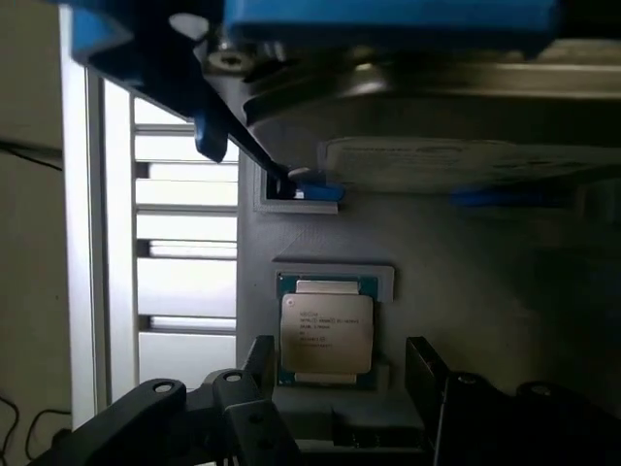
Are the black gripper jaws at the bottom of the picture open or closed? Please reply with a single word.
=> Open
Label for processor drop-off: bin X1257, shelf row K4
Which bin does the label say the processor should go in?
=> The label says the processor should go in bin X1257.
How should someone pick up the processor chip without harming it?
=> Hold it gently by its edges and avoid touching the contacts on its underside.
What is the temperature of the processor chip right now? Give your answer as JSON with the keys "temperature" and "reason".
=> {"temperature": null, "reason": "A photo can't show how warm the chip is, so I can't tell."}
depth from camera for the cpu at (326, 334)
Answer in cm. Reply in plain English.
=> Looks like 17.3 centimeters.
